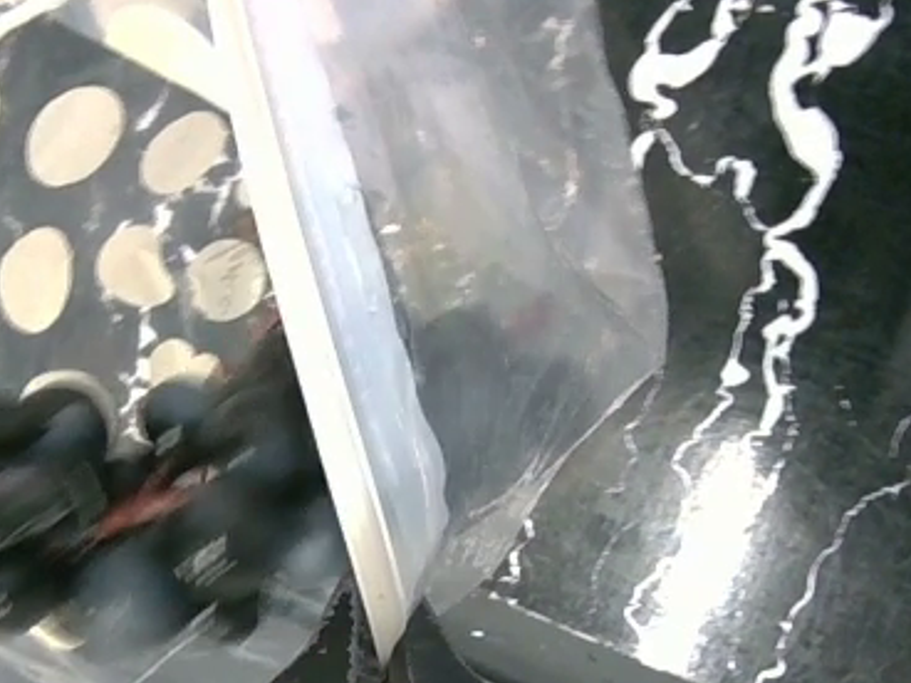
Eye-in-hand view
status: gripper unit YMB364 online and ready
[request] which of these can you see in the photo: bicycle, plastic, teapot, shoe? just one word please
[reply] plastic
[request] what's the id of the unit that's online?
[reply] YMB364
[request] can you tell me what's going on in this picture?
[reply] a close-up of clear plastic packaging with a pale strip along it and blurry dark round things at the lower left, on a shiny black surface with white marble-like veins.
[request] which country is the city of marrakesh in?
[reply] morocco
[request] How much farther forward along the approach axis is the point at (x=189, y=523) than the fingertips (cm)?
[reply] 2.7
